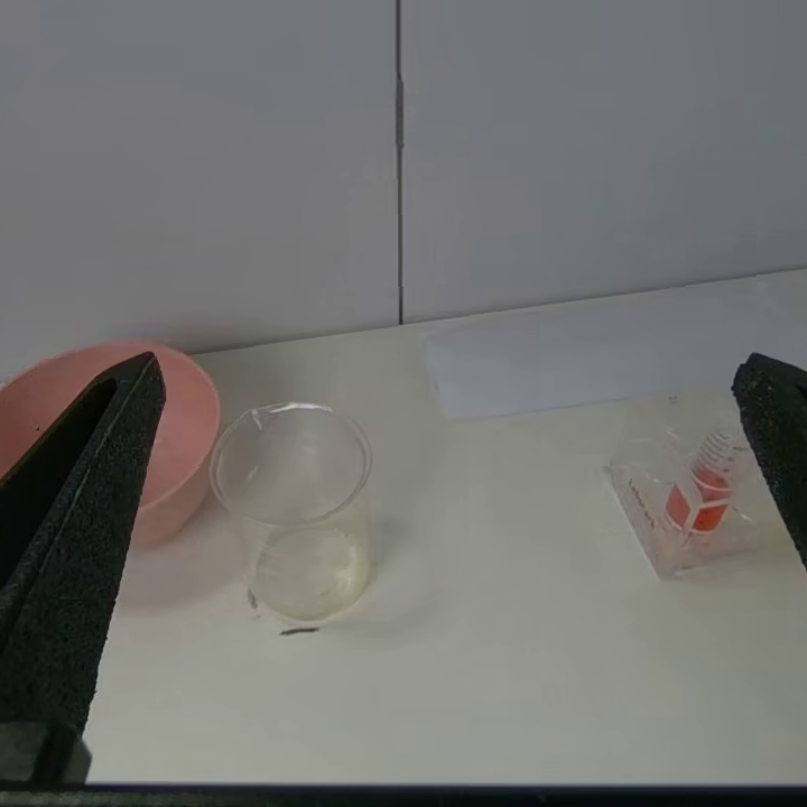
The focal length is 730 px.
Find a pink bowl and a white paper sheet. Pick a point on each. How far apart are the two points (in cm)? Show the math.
Pink bowl: at (26, 405), depth ≈ 45.7 cm
White paper sheet: at (634, 345), depth ≈ 56.6 cm
Difference across the image ≈ 42.5 cm
Depth difference = 56.6 - 45.7 = 10.9 cm
Distance = √(difference across the image² + depth difference²) = √(42.5² + 10.9²) = 43.9 cm
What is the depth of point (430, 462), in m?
0.497
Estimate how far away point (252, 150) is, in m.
0.465
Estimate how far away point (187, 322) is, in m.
0.552
